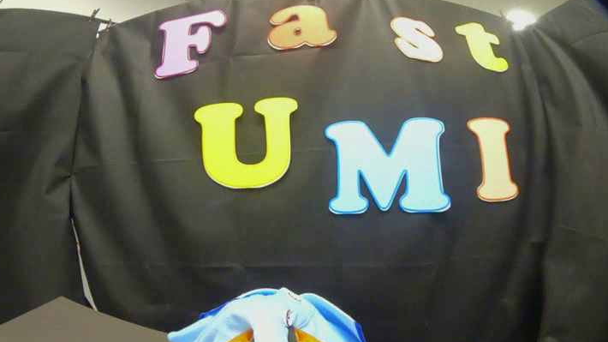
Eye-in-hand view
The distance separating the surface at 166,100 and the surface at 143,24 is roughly 497 millimetres.
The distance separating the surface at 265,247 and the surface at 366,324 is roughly 435 millimetres.
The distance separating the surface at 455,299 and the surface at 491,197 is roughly 380 millimetres.
